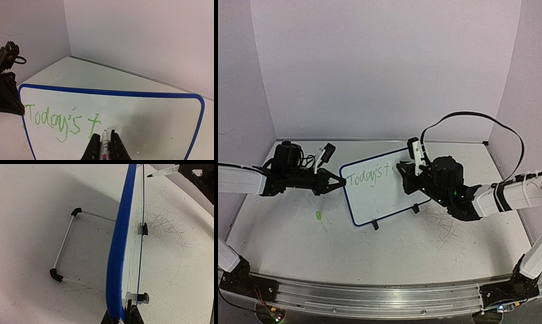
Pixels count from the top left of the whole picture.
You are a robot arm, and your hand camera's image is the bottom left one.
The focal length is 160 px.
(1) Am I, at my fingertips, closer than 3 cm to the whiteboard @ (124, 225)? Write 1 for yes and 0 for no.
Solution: 0
